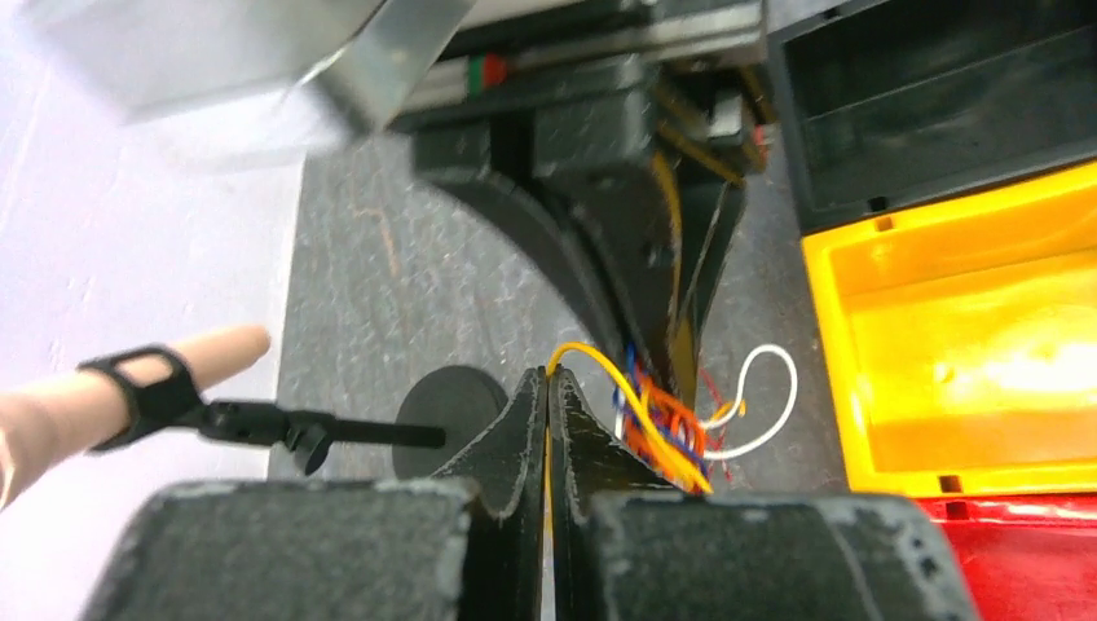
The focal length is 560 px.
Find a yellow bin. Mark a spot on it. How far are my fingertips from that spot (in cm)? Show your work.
Where the fingertips would meet: at (548, 384), depth ≈ 14.9 cm
Yellow bin: at (954, 281), depth ≈ 29.0 cm
Ahead = object depth − fingertip depth = 29.0 − 14.9 = 14.1 cm
Right of the fingertips ≈ 21.1 cm
Down from the fingertips ≈ -3.5 cm
Distance = √(ahead² + right² + down²) = √(14.1² + 21.1² + (-3.5)²) = 25.6 cm
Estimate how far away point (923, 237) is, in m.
0.248
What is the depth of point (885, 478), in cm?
22.1
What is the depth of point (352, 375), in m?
0.523
